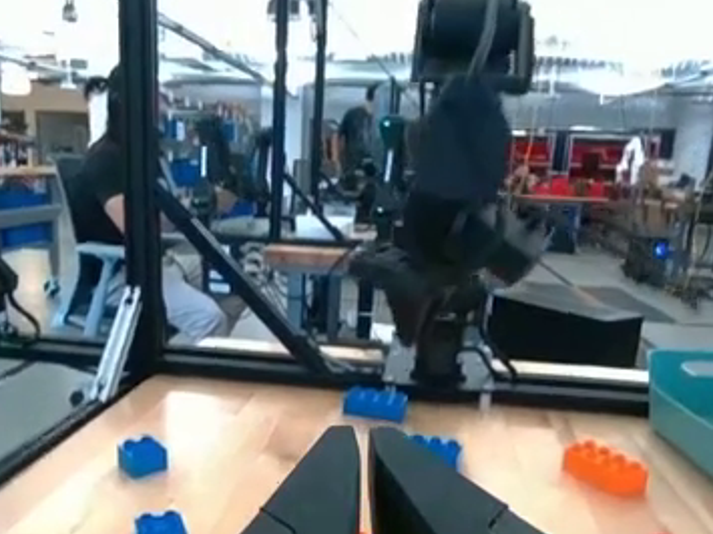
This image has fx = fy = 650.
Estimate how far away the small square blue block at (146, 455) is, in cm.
55.5
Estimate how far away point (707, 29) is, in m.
4.75
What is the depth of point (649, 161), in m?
5.05
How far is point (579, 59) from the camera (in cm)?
487.5
